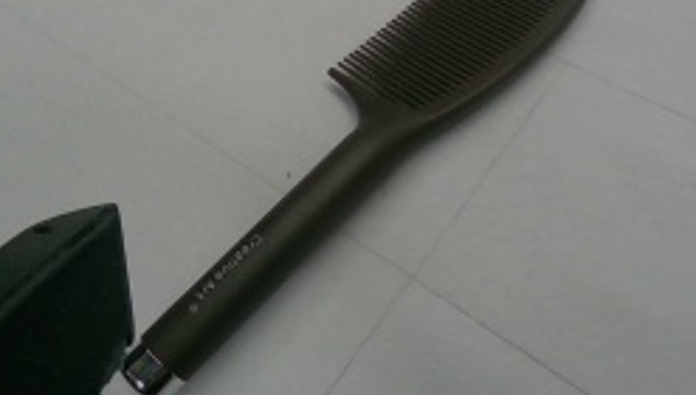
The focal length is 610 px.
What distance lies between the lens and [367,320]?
0.186 metres

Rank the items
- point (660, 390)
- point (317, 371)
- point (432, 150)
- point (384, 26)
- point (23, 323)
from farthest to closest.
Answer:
point (384, 26) → point (432, 150) → point (317, 371) → point (660, 390) → point (23, 323)

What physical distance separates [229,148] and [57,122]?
0.074 m

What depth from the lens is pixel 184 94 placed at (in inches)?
9.26

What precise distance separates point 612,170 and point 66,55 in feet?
0.709

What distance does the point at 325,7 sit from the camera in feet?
0.785

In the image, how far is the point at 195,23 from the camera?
0.249 metres

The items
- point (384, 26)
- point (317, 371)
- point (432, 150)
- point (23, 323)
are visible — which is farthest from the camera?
point (384, 26)

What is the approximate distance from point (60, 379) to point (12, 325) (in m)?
0.012

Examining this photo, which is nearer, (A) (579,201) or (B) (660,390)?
(B) (660,390)

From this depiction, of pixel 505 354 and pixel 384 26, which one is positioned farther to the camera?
pixel 384 26

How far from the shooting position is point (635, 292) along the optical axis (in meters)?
0.173

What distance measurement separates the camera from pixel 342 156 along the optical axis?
0.194 metres

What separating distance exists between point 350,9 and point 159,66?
0.078 meters

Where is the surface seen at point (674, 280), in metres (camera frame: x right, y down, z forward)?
(0.094, 0.024, 0.172)

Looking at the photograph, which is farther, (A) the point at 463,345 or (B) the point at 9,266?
(A) the point at 463,345

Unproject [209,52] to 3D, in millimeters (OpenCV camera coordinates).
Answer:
(-54, -57, 241)

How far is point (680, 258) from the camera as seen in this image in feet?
0.570

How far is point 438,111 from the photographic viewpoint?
0.199m

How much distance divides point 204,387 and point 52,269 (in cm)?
12.6

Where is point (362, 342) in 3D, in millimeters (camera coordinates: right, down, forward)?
(4, 43, 183)

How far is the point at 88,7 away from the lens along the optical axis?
265 millimetres

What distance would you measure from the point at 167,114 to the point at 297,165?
0.058 metres
